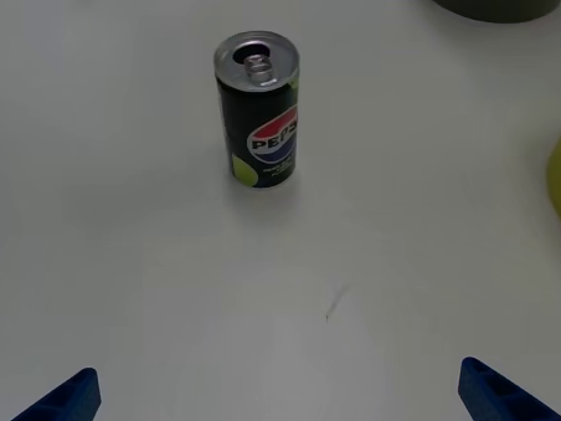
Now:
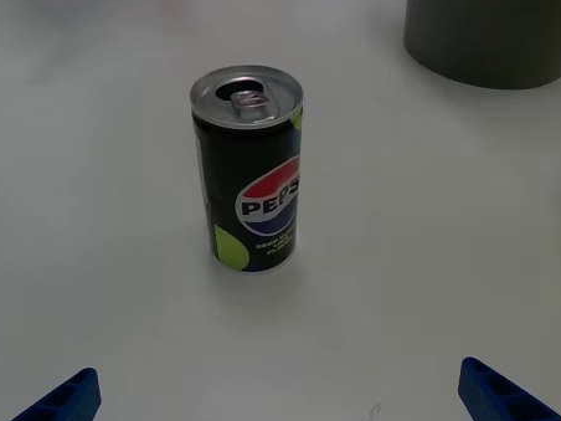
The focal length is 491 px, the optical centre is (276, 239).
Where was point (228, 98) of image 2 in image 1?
[242, 62]
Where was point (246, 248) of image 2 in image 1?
[255, 171]
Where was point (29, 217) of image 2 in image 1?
[88, 138]
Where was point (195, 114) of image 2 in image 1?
[217, 76]
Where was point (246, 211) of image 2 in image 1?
[255, 146]
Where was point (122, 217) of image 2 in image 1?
[160, 140]
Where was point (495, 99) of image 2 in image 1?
[489, 34]
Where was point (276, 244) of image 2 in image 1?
[278, 168]
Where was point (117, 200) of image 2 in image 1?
[155, 124]
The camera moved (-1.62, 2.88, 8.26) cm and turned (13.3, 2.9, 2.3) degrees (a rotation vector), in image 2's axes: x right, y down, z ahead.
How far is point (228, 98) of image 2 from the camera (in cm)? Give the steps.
In image 1: (242, 62)
Lens distortion: small
With the camera's turn undone = (242, 62) rotated by (-13.3, -2.9, -2.3) degrees = (215, 184)
Disparity in y = 184 - 98 = 86 px
Pixels from centre = 184 - 239 = -55 px
Depth = (focal length * move down - pixels from centre * move ahead) / disparity = (491 * 2.88 - (-55) * 8.26) / 86 = (1414.08 - (-454.3)) / 86 = 1868.38 / 86 = 21.7 cm
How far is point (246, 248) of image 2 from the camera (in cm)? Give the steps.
In image 1: (255, 171)
Lens distortion: small
With the camera's turn undone = (255, 171) rotated by (-13.3, -2.9, -2.3) degrees = (230, 287)
Disparity in y = 287 - 248 = 39 px
Pixels from centre = 287 - 239 = 48 px
Depth = (focal length * move down - pixels from centre * move ahead) / disparity = (491 * 2.88 - 48 * 8.26) / 39 = (1414.08 - 396.48) / 39 = 1017.6 / 39 = 26.1 cm
